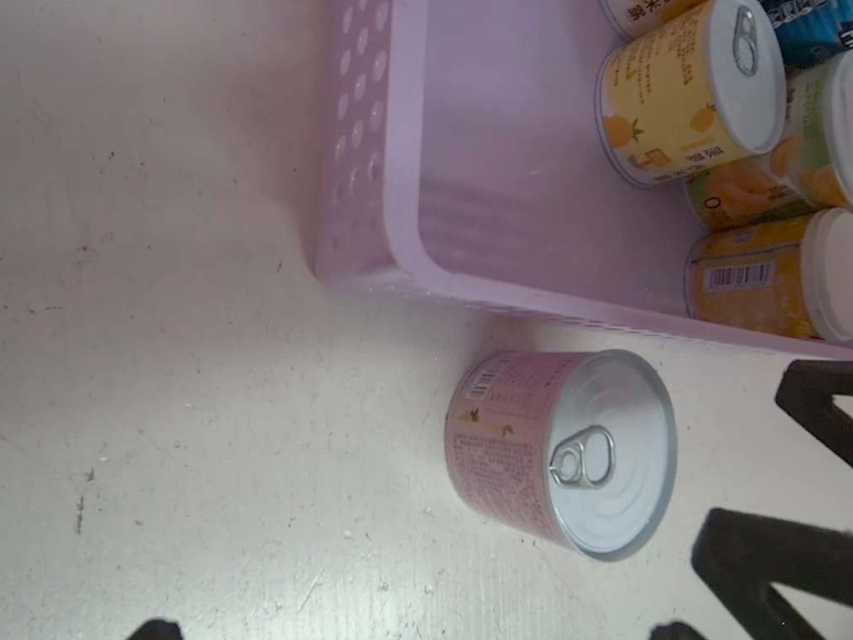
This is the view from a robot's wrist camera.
length of the pink can at (559, 423)	9.4 cm
